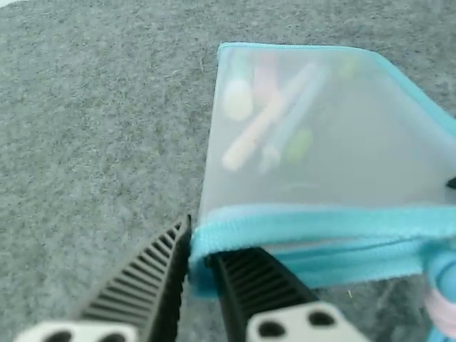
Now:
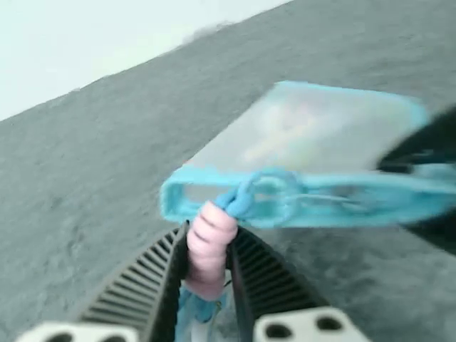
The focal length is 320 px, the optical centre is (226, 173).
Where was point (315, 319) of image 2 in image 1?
on the gripper
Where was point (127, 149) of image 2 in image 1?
[34, 107]
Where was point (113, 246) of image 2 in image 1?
[11, 234]
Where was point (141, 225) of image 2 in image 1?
[48, 209]
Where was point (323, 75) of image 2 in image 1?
[282, 38]
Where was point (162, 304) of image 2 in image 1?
on the gripper
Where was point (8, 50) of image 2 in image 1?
out of view
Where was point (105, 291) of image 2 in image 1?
on the gripper
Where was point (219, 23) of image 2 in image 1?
out of view
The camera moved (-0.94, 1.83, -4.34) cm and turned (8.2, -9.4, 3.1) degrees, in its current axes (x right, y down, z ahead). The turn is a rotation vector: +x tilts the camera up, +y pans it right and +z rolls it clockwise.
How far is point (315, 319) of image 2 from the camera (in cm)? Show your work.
Match in image 1: it moves with the camera, so can't triangulate
Depth by eye ≈ 7.2 cm
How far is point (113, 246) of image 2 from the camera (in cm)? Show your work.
Match in image 1: (11, 234)
Lens distortion: small
Corrected for the turn = (11, 234) rotated by (-8.2, 9.4, -3.1) degrees = (78, 285)
Parallax in y = 285 − 246 = 39 px
Pixels from centre = 285 − 173 = 112 px
Depth = (focal length × move down − pixels from centre × move ahead) ÷ parallax = (320 × 1.83 − 112 × (-4.34)) ÷ 39 = (585.6 − (-486.08)) ÷ 39 = 1071.68 ÷ 39 = 27.5 cm
